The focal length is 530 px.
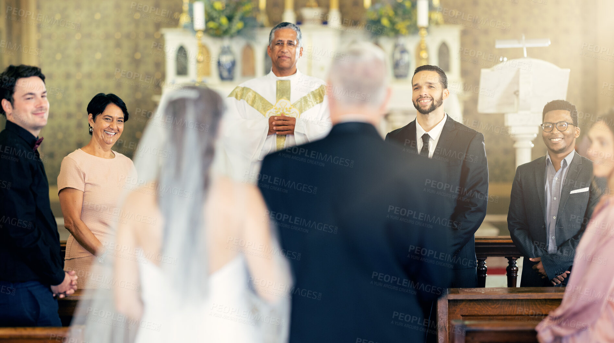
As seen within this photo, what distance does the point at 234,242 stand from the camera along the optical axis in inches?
65.1

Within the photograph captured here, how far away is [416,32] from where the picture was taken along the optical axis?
629 cm

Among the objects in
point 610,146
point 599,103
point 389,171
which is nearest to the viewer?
point 389,171

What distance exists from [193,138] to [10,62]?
24.3 feet

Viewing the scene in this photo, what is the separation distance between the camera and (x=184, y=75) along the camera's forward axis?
6.71m

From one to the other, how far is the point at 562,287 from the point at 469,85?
5.35 metres

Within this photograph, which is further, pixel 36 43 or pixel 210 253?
pixel 36 43

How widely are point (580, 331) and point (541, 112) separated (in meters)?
2.57

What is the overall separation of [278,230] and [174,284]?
14.5 inches

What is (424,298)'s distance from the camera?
1.72 m

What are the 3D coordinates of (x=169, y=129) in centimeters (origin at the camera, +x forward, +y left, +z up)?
(158, 41, 12)

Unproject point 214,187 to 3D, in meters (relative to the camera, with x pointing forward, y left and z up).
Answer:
(1.63, 0.28, -0.05)

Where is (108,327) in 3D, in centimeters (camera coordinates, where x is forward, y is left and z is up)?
(186, 69, -54)

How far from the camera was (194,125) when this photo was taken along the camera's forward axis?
62.1 inches

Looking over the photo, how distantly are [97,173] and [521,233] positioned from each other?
242 centimetres

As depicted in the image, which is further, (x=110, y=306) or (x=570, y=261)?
(x=570, y=261)

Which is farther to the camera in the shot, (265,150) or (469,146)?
(265,150)

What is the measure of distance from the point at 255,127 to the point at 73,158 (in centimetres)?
116

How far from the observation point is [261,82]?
3.83 m

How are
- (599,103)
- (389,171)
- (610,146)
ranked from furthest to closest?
(599,103) > (610,146) > (389,171)

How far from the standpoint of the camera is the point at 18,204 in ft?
7.09

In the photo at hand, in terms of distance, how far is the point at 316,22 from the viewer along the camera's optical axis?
6.62 m

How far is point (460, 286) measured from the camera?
112 inches
